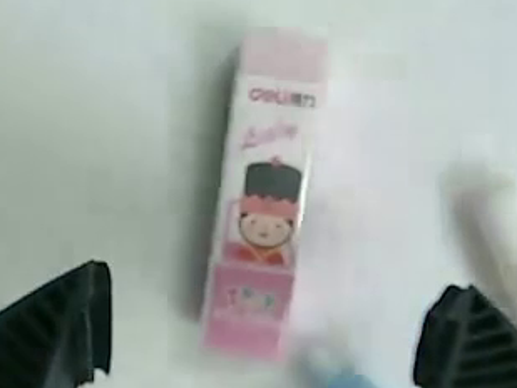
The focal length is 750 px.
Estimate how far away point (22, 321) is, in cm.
11.8
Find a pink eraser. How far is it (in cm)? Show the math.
Pixel: (280, 79)
Opposite edges: (240, 353), (286, 32)
Apparent span = √((286 - 240)² + (353 - 32)²) = 324 px
Physical span ≈ 7.1 cm
Distance from the camera = focal length · physical span / apparent span = 750 · 7.1 / 324 = 16.4 cm
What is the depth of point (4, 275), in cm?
17.8
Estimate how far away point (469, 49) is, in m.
0.161
